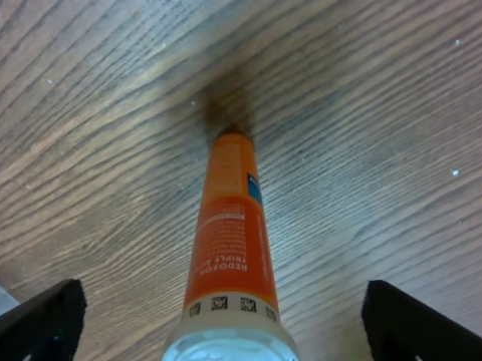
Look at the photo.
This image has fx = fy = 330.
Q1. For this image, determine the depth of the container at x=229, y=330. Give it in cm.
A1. 7.0 cm

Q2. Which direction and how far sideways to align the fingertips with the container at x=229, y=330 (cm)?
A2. right 0.3 cm

